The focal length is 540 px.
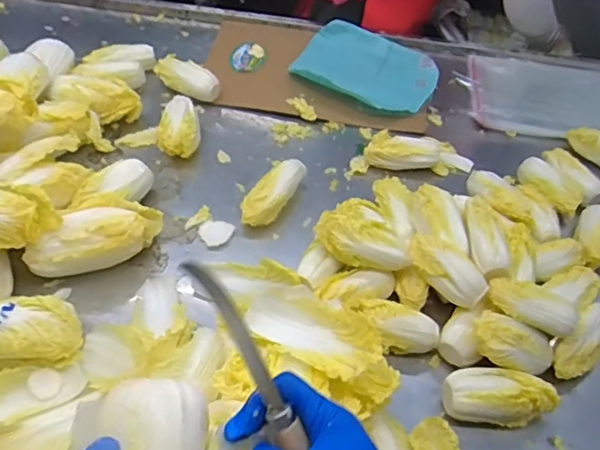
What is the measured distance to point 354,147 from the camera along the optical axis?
3.025 feet

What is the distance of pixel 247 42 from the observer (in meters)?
1.104

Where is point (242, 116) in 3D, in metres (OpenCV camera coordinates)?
(-0.102, -0.192, 0.958)

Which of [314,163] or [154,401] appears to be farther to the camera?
[314,163]

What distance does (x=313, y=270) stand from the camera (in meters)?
0.676

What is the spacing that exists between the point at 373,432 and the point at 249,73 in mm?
725

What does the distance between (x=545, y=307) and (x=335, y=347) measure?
246 millimetres

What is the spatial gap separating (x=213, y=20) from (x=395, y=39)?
15.36 inches

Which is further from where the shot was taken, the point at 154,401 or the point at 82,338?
the point at 82,338

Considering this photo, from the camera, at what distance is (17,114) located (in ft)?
2.376

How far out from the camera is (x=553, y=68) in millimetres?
1093

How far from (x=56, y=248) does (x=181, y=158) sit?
10.33 inches

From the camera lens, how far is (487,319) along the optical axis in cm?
59.4

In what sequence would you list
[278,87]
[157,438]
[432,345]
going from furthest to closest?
[278,87], [432,345], [157,438]

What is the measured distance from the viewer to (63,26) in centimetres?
114.7

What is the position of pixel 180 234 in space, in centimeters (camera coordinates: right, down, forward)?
(-16.6, 1.3, 76.2)

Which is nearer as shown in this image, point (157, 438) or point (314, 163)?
point (157, 438)

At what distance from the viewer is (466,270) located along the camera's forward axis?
63.1 cm

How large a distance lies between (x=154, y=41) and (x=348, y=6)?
41.9 cm

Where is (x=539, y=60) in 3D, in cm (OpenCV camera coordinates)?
(51.5, -35.2, 113.1)

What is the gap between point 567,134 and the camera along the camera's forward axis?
92.1cm

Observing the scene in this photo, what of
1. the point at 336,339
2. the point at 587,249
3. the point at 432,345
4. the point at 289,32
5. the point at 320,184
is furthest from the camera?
the point at 289,32

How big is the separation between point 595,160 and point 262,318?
637mm
